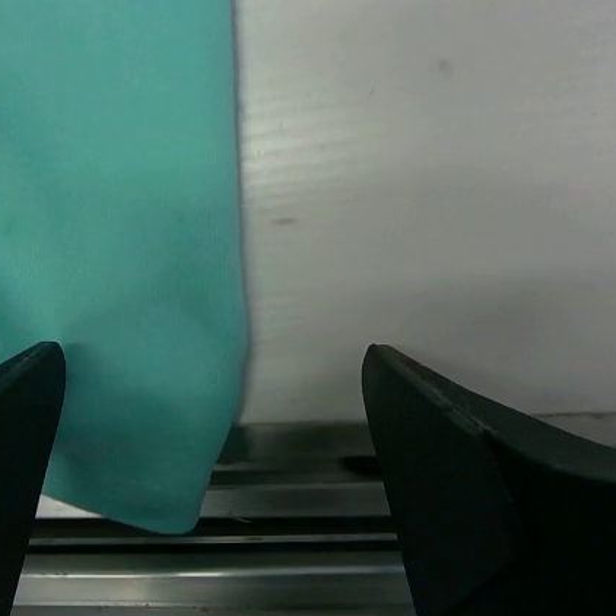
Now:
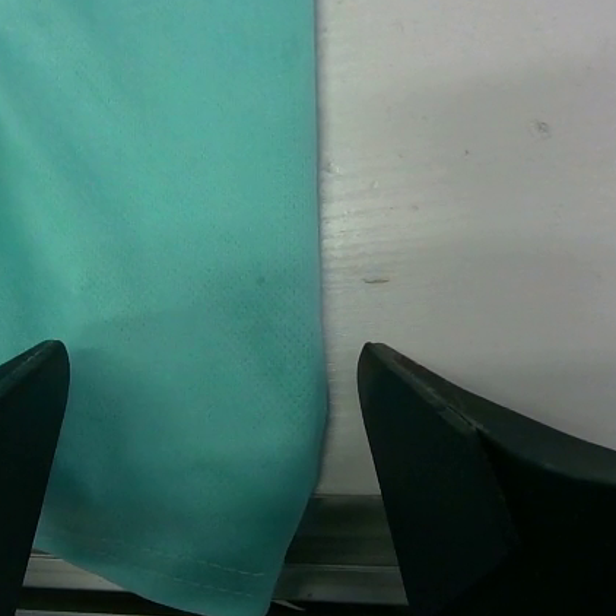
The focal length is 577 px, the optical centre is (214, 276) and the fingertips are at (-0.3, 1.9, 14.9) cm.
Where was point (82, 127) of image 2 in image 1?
out of view
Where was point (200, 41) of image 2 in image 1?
out of view
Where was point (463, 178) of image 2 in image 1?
[368, 117]
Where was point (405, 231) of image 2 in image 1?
[312, 171]
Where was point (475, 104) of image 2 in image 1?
[380, 40]
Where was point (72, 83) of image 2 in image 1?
out of view
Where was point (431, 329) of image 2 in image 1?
[338, 265]
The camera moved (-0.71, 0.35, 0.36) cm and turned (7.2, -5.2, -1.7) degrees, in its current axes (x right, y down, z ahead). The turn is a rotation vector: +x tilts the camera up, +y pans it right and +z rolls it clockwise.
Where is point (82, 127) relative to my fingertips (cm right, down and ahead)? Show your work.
Match in image 1: out of view, so can't triangulate
Depth by eye: about 17.4 cm
Right of the camera = (x - centre x) * depth / focal length = (82 - 214) * 17.4 / 577 = -4.0 cm
Down from the camera = (y - centre y) * depth / focal length = (127 - 276) * 17.4 / 577 = -4.5 cm
Offset = (right, down, depth) - fingertips = (-4.0, -4.5, 17.4) - (-0.3, 1.9, 14.9) = (-3.7, -6.4, 2.5) cm
Between the fingers? no
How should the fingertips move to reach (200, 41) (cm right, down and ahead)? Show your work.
Match in image 1: out of view, so can't triangulate
Depth by eye: about 16.8 cm
Right of the camera = (x - centre x) * depth / focal length = (200 - 214) * 16.8 / 577 = -0.4 cm
Down from the camera = (y - centre y) * depth / focal length = (41 - 276) * 16.8 / 577 = -6.8 cm
Offset = (right, down, depth) - fingertips = (-0.4, -6.8, 16.8) - (-0.3, 1.9, 14.9) = (-0.1, -8.7, 1.9) cm
Between the fingers? no
